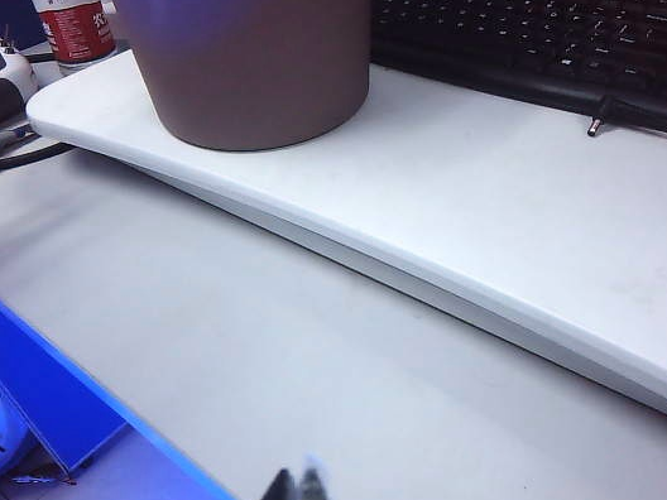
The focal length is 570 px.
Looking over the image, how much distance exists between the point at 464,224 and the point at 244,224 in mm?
169

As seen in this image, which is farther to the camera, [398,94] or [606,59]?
[398,94]

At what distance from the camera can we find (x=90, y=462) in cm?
119.7

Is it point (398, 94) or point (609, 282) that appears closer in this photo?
point (609, 282)

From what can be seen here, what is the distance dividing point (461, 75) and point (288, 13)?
0.531 feet

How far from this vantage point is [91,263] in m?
0.406

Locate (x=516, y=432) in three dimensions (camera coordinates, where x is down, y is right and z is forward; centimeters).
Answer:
(8.8, 8.8, 27.6)

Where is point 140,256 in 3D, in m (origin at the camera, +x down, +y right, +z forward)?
(0.005, -0.134, 0.405)

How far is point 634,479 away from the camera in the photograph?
9.98 inches

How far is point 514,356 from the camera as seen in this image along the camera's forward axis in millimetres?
309

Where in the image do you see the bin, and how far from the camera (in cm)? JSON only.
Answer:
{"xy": [241, 42], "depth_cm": 34.9}

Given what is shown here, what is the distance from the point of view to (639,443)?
0.265m

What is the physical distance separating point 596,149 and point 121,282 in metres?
0.322

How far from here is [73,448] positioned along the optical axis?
113.0cm

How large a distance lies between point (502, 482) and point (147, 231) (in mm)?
296

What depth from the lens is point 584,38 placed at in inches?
16.73

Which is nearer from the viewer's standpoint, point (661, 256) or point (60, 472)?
point (661, 256)

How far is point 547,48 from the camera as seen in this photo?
1.399 feet
